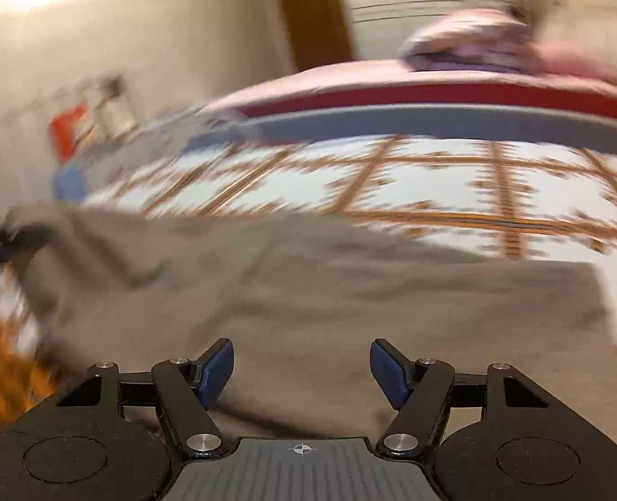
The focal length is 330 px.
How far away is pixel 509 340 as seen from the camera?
0.184 m

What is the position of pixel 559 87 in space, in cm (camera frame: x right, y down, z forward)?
(84.6, -56.0, 79.4)

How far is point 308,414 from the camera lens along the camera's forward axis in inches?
6.78

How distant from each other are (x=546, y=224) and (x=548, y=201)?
60mm

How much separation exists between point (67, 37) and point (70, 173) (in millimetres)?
1159

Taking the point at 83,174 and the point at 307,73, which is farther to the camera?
the point at 307,73

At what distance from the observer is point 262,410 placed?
0.591 feet

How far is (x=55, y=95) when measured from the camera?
65.67 inches

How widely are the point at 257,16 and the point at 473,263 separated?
14.755ft

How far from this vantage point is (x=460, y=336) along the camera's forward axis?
198 mm

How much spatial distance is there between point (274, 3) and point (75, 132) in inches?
131.76

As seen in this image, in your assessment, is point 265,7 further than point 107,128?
Yes

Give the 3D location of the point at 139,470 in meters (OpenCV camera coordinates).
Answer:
(-0.029, 0.037, 0.043)

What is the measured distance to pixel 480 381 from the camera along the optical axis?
81 mm

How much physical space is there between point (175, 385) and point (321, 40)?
449.7cm

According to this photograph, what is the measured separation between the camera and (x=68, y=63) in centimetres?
168.7

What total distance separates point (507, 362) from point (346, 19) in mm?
4226

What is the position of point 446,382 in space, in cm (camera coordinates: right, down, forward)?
(3.7, 3.4, 7.8)

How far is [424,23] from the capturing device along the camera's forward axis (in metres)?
2.880

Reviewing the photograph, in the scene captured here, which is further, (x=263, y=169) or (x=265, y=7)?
(x=265, y=7)

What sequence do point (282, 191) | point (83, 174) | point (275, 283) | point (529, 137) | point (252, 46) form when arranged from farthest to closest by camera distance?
point (252, 46) > point (83, 174) > point (529, 137) > point (282, 191) > point (275, 283)

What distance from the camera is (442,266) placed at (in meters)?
0.253

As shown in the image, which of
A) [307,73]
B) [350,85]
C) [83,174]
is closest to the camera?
[350,85]
